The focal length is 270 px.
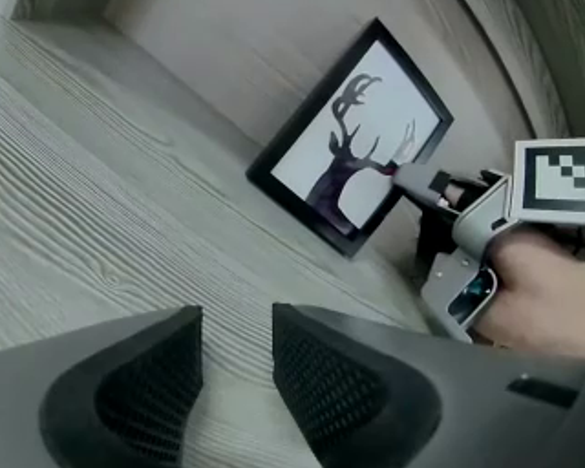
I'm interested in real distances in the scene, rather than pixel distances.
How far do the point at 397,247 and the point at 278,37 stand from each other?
34.8 cm

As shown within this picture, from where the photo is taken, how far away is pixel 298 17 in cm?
22.4

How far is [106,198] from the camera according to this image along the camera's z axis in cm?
12.0

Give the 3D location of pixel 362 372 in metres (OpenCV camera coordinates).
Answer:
(0.020, 0.038, 0.077)

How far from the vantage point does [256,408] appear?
13.1cm

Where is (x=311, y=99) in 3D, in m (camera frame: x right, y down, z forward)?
(0.021, -0.122, 0.235)

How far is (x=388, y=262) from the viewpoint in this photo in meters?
0.444

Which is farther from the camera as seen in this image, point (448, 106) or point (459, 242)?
point (448, 106)

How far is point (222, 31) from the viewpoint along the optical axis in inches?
8.96

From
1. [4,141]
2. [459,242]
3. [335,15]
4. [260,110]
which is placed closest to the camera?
[4,141]

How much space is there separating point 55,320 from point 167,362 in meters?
0.043

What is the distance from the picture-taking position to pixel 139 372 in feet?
0.245

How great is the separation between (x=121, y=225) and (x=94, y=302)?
0.140ft

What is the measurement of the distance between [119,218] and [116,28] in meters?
0.254

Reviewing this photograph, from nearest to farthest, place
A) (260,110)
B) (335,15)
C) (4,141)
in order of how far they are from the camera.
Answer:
(4,141)
(335,15)
(260,110)

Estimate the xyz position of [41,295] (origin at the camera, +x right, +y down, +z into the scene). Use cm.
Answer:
(-8.9, 2.8, 7.8)

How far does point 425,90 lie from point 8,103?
0.362 metres

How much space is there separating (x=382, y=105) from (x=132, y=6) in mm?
293

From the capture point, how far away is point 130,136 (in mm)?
155

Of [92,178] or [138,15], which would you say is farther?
[138,15]

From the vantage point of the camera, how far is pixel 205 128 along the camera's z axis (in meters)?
0.240

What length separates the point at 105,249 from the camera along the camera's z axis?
108 mm

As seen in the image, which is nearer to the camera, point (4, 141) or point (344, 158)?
point (4, 141)
